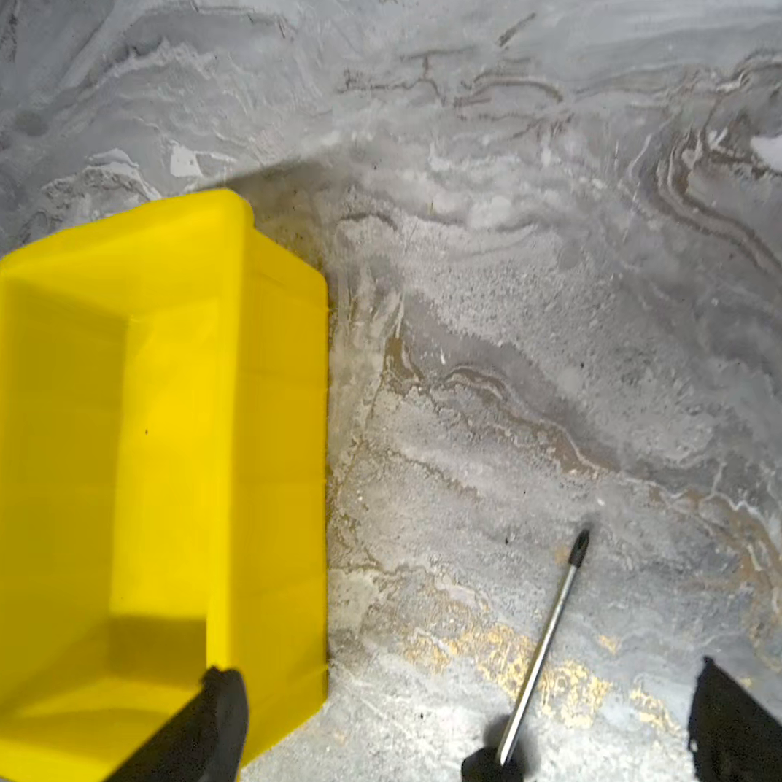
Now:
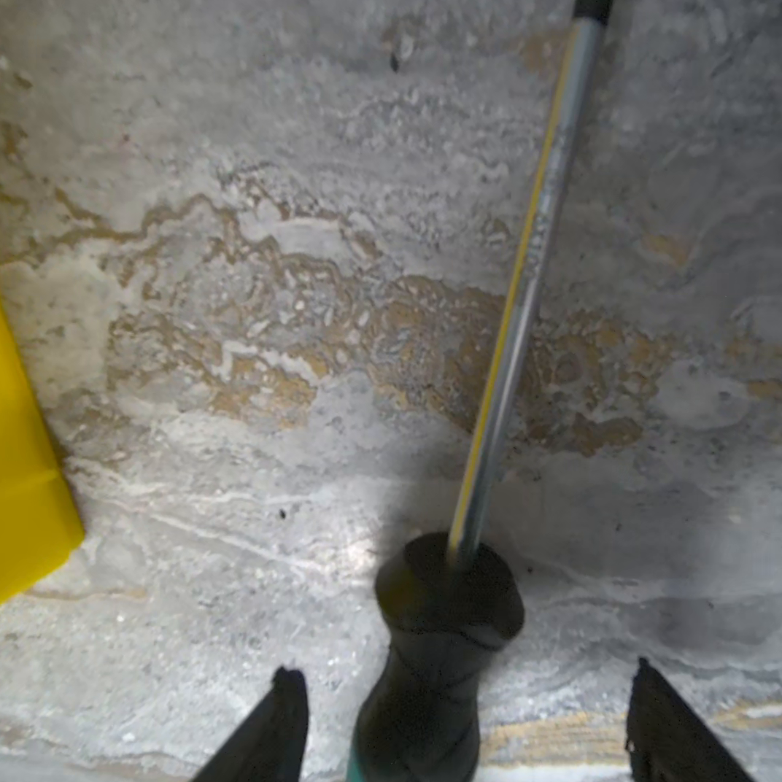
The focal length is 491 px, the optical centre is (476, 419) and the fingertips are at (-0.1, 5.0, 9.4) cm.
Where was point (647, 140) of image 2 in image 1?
[600, 596]
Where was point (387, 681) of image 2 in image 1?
out of view
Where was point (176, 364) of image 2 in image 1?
[392, 630]
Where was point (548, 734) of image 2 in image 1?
out of view
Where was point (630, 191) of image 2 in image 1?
[593, 614]
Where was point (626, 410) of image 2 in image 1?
[588, 710]
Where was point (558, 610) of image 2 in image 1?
out of view
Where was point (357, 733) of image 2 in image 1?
out of view
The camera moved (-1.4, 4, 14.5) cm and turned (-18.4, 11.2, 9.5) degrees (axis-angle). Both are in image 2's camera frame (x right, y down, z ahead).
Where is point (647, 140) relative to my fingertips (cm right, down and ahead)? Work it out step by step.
In image 1: (600, 596)
Lens distortion: small, but non-square pixels can throw off triangulation
Estimated depth: about 8.6 cm
Right of the camera: about 3.0 cm
Down from the camera: about -4.6 cm
From the fingertips = (right, down, depth) - fingertips = (3.0, -4.6, 8.6) - (-0.1, 5.0, 9.4) = (3.1, -9.6, -0.8) cm
If I closed now, would that point be between the fingertips? no
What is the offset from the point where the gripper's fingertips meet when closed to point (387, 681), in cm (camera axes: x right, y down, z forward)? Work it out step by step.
In image 1: out of view, so can't triangulate
Estimated depth: about 9.8 cm
Right of the camera: about -1.8 cm
Down from the camera: about 4.9 cm
From the fingertips = (right, down, depth) - fingertips = (-1.8, 4.9, 9.8) - (-0.1, 5.0, 9.4) = (-1.7, -0.1, 0.4) cm
If I closed now, would that point be between the fingertips? yes
